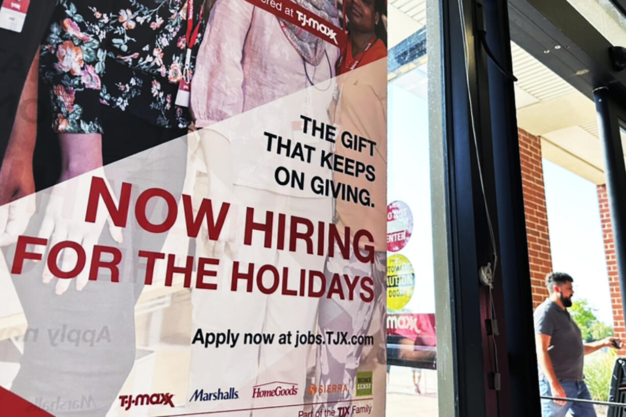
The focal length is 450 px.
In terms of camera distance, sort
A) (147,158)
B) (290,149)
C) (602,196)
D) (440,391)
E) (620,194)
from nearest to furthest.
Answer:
(147,158) → (290,149) → (440,391) → (620,194) → (602,196)

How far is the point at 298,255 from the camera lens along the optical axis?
33.7 inches

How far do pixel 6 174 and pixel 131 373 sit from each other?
1.05ft

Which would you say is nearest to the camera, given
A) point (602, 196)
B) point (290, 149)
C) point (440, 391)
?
point (290, 149)

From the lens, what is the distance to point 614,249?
7.15ft

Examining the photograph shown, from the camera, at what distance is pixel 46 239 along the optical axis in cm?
61

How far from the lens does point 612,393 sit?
2.14 metres

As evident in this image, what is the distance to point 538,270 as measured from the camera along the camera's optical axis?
8.66ft

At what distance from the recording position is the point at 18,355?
57cm

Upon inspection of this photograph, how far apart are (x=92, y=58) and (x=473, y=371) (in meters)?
1.02

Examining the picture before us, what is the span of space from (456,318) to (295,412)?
0.51m

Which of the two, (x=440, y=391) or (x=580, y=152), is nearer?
(x=440, y=391)

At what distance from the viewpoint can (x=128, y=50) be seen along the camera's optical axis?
0.72m

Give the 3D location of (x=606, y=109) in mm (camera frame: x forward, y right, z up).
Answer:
(2162, 1400, 470)

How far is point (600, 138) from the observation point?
2.18m

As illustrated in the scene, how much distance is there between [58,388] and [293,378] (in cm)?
37

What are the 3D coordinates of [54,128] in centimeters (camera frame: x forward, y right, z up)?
(64, -36, 11)

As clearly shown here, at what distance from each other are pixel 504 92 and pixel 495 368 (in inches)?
32.7

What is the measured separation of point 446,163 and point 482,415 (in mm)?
629

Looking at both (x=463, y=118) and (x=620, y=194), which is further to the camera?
(x=620, y=194)

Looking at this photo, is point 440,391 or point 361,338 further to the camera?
point 440,391

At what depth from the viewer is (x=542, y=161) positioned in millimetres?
2916

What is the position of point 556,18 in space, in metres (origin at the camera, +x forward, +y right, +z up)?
(1.75, 0.94, 0.73)
